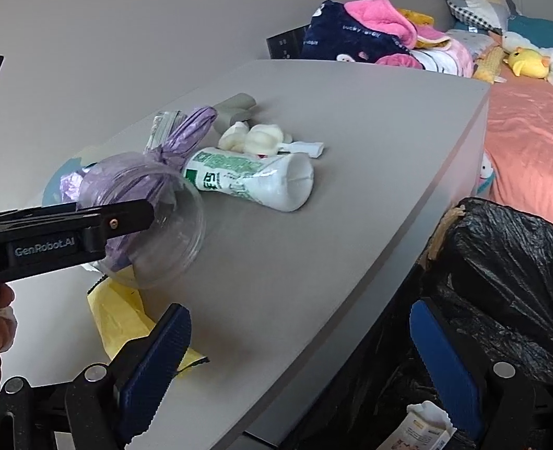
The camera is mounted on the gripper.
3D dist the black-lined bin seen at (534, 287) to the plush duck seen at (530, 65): 1246 millimetres.
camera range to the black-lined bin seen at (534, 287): 286 millimetres.
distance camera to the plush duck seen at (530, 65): 914 millimetres.
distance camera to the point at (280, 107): 395 millimetres.
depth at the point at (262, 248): 221 millimetres.
